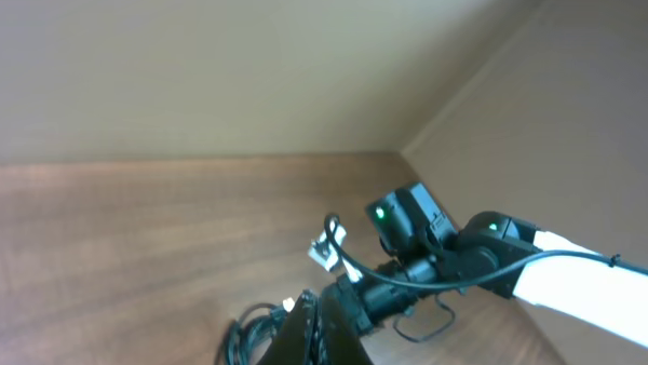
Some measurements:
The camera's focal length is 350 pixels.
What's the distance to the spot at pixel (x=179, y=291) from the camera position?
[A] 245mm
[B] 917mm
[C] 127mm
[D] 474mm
D
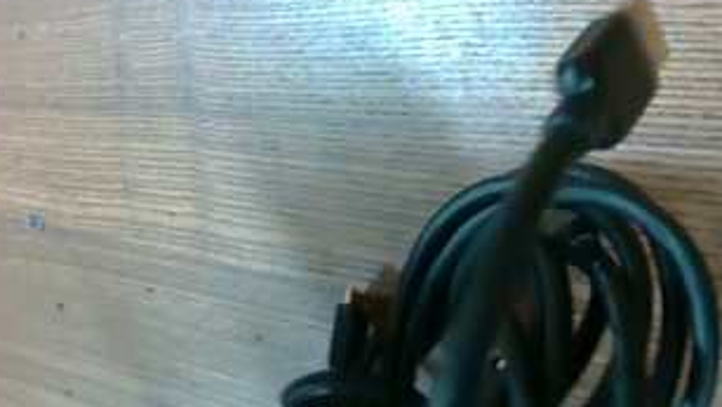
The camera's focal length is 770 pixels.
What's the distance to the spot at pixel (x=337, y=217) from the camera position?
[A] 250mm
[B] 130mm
A
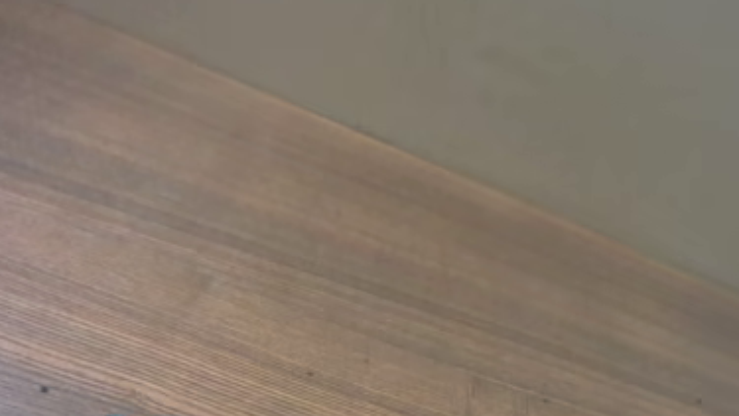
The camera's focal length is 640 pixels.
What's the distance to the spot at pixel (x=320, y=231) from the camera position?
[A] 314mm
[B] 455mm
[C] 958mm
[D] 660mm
B
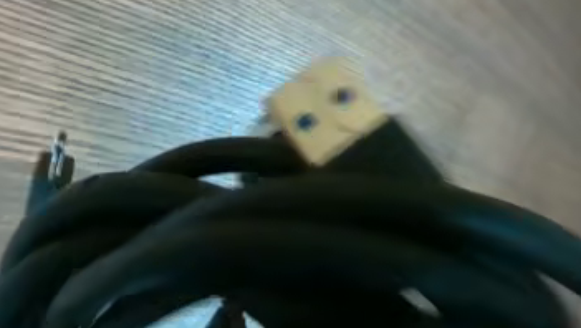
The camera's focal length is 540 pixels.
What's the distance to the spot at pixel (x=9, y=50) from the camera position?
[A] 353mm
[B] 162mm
B
